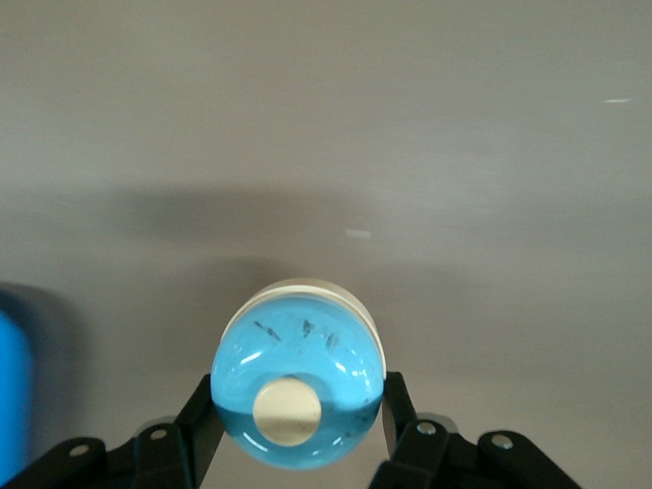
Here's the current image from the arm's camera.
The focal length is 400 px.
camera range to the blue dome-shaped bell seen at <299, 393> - 113 mm
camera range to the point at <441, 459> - 100 mm
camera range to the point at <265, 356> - 116 mm
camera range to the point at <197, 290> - 243 mm
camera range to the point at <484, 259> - 240 mm
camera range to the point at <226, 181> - 235 mm
